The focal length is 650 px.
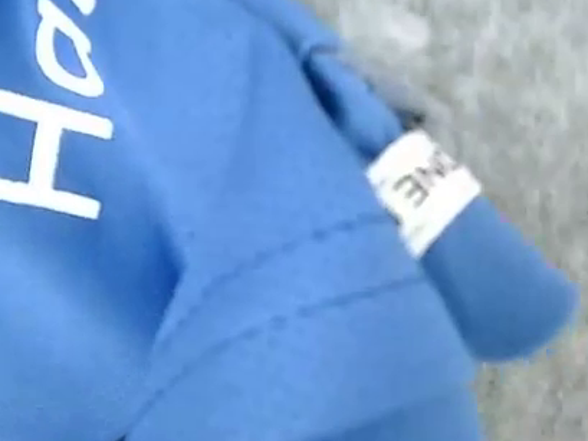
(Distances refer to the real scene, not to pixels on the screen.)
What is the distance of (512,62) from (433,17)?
0.02 metres

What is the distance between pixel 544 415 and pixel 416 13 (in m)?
0.11

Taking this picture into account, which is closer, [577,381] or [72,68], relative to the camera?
[72,68]

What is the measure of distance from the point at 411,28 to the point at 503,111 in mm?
27

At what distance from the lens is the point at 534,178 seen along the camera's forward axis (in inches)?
5.64

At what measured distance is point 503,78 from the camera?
13.4 centimetres

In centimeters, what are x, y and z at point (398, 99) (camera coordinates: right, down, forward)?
(2.1, -2.4, 13.1)

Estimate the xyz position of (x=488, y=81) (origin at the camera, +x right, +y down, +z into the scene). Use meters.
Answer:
(0.039, -0.028, 0.134)

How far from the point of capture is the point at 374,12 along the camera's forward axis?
12.5 centimetres

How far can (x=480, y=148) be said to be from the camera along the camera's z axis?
0.14 meters

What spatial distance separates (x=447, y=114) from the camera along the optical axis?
0.13m

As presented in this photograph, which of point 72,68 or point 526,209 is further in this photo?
point 526,209

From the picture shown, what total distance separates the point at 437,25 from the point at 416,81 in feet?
0.04

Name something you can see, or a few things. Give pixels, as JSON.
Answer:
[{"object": "blue shirt", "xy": [51, 298]}]

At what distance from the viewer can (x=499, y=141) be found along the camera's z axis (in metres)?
0.14

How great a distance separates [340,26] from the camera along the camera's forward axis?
0.12 meters

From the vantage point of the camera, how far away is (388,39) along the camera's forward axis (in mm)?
127
